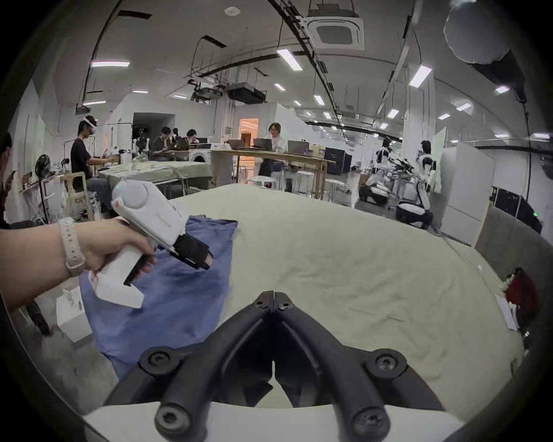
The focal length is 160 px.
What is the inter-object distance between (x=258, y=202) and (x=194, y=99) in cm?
818.8

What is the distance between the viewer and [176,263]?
1.139 feet

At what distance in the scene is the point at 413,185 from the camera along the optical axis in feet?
7.706

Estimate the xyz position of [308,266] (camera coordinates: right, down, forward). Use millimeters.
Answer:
(83, 118, 416)

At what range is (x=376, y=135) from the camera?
6.507 meters

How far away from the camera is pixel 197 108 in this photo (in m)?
5.715

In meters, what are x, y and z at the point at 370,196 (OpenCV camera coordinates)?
(2.064, -0.537, 3.187)

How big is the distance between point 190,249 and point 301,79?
8500 millimetres

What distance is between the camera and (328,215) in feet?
2.635

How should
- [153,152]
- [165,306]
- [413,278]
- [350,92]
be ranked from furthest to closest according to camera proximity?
[350,92], [153,152], [413,278], [165,306]

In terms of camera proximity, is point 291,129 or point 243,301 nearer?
point 243,301

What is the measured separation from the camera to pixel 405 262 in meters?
0.449

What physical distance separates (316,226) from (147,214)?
0.581 meters

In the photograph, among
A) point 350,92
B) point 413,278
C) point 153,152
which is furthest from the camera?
point 350,92

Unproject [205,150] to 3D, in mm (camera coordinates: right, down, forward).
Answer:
(-1135, -1131, 2316)

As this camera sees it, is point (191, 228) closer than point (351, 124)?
Yes

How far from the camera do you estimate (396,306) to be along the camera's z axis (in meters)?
0.283

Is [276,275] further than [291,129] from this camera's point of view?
No

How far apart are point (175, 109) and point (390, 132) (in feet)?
32.713

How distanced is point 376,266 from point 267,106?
777.7cm

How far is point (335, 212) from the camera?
859 mm

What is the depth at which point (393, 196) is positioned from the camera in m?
3.292

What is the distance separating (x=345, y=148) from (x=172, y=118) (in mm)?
8216
